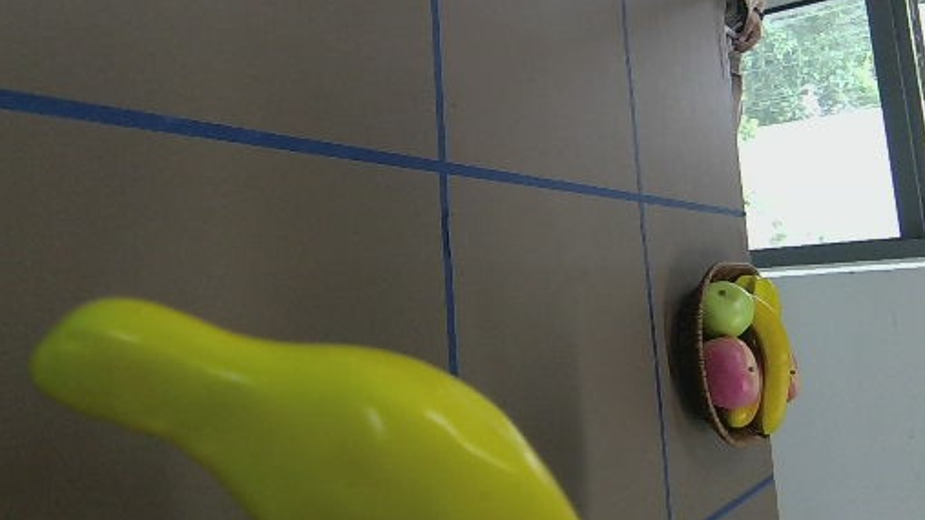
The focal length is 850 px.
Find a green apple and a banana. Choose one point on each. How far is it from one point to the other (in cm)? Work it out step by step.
Green apple: at (730, 305), depth ≈ 105.0 cm
Banana: at (767, 323), depth ≈ 111.8 cm
Offset across the image ≈ 8.0 cm
Depth offset = 111.8 - 105.0 = 6.8 cm
Straight-line distance = √(offset across the image² + depth offset²) = √(8.0² + 6.8²) = 10.5 cm
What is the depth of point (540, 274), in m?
0.809
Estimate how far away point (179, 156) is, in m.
0.497
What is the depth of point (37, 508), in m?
0.403
